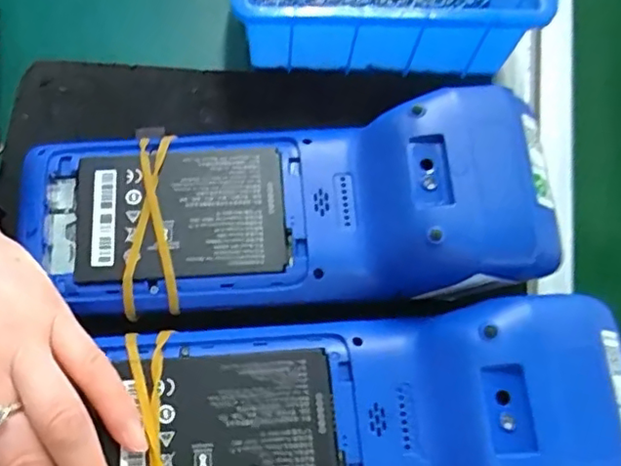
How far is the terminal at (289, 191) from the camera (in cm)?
25.9
